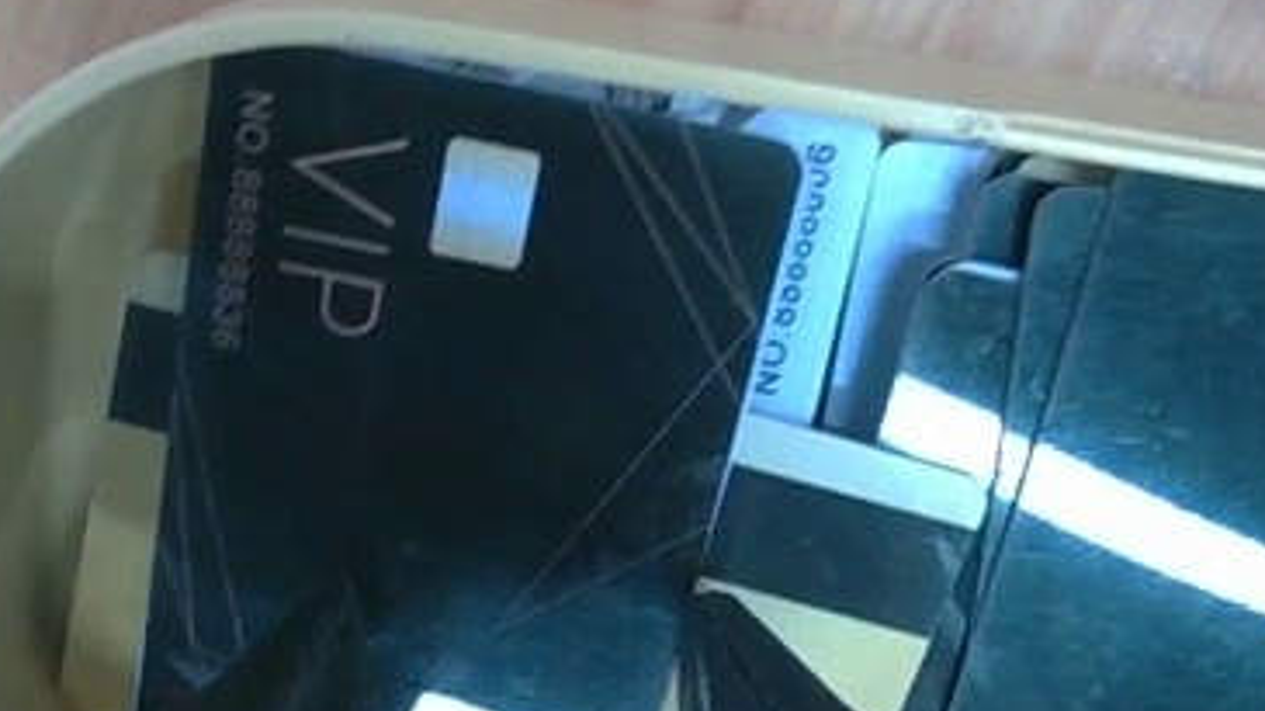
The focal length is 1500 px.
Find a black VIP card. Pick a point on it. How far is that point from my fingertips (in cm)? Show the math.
Where the fingertips would meet: at (525, 598), depth ≈ 14.9 cm
Black VIP card: at (480, 247), depth ≈ 13.2 cm
Ahead = object depth - fingertip depth = 13.2 - 14.9 = -1.7 cm
Right of the fingertips ≈ -0.4 cm
Down from the fingertips ≈ -3.3 cm
Straight-line distance = √(ahead² + right² + down²) = √((-1.7)² + (-0.4)² + (-3.3)²) = 3.7 cm
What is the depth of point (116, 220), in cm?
14.1
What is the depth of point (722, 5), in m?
0.148
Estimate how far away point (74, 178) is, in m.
0.134
